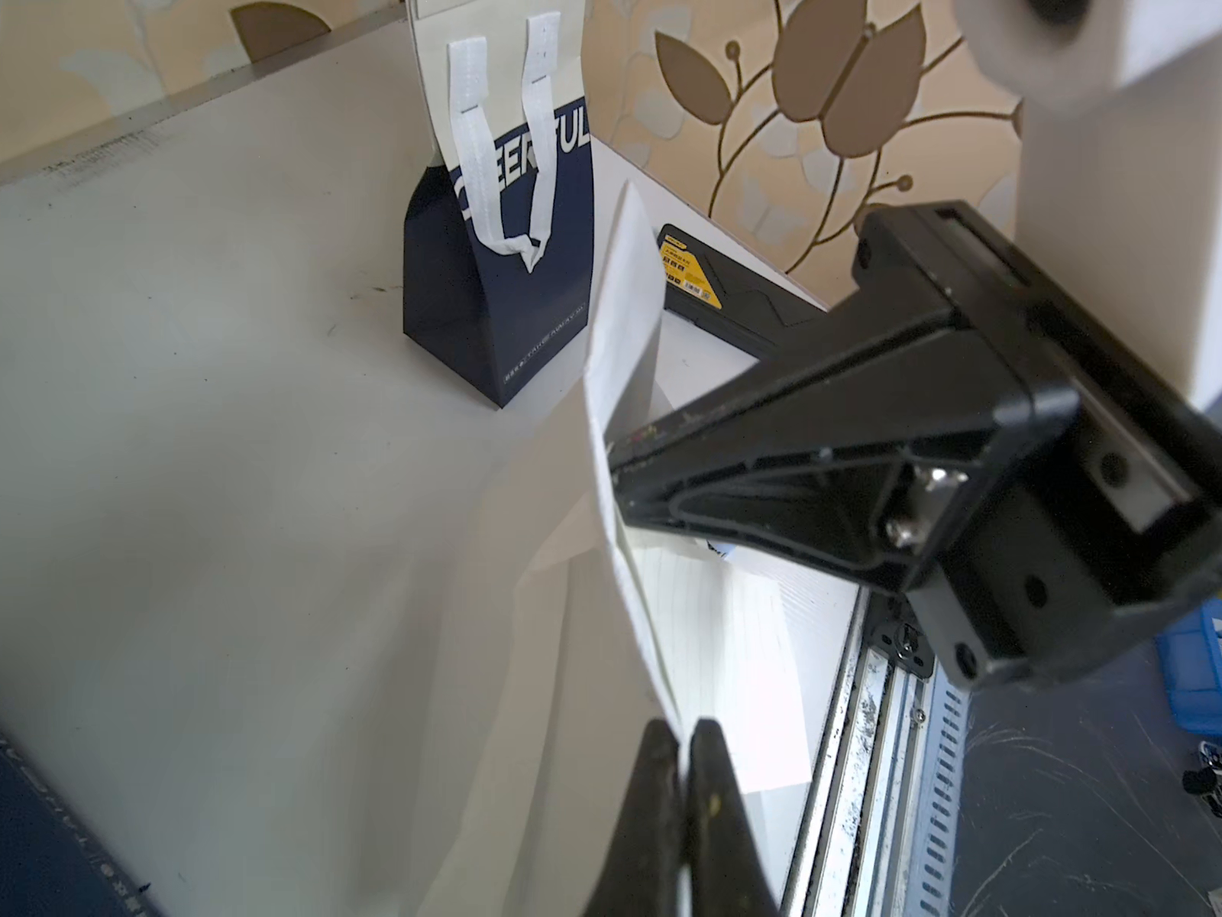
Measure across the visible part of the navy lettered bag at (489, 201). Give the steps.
Actual span ≈ 12.3 cm
Edges: (411, 200), (592, 204)
Span in the image = √((592 - 411)² + (204 - 200)²) = 181 px
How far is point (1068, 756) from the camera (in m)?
0.477
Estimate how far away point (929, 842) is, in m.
0.396
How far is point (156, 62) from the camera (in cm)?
42.2
